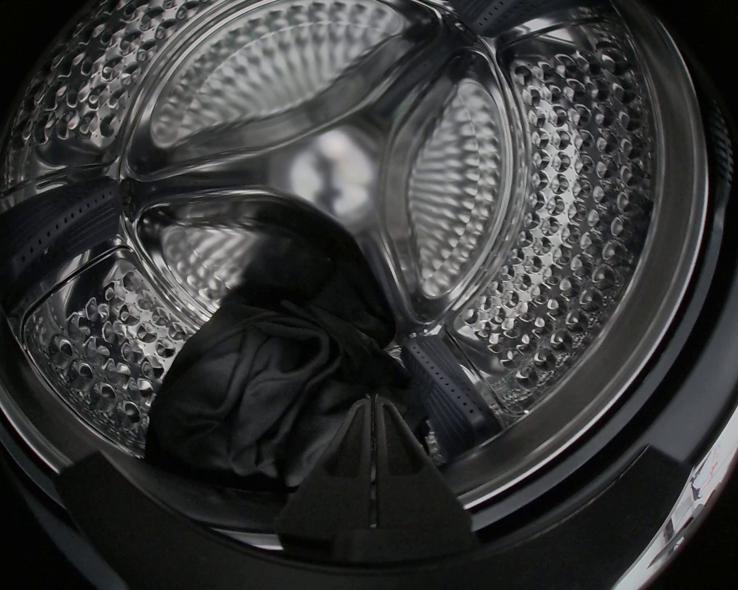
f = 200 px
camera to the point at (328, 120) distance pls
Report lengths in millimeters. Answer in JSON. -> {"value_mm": 130}
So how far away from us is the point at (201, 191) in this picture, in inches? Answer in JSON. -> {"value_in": 5.7}
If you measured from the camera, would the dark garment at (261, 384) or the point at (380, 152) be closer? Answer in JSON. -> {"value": "dark garment at (261, 384)"}
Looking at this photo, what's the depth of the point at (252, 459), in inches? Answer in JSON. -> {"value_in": 3.6}
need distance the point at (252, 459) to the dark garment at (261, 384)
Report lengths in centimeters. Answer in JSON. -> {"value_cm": 5.2}
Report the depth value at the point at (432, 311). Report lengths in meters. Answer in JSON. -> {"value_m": 0.285}
